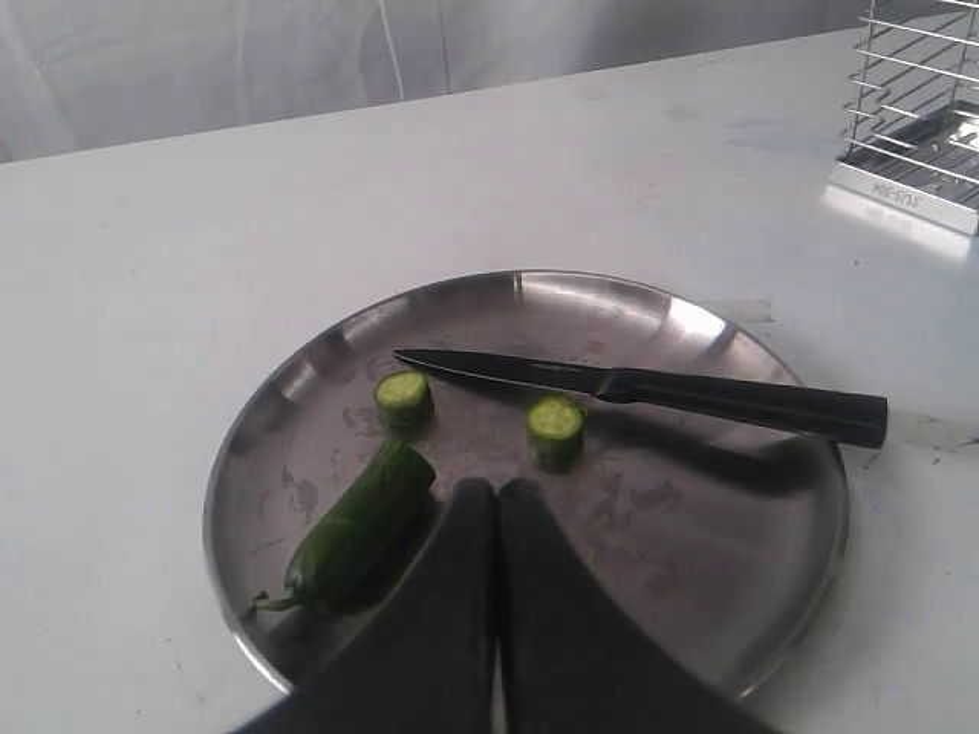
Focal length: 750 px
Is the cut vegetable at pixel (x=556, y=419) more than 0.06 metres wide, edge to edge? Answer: no
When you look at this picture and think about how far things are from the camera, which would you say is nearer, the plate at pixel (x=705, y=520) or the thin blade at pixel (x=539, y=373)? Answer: the plate
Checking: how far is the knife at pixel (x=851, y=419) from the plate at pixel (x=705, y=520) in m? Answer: 0.069 metres
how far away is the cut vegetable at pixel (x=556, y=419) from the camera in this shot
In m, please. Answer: 0.331 metres
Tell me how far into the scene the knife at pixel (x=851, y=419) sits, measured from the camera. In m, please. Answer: 0.297 metres
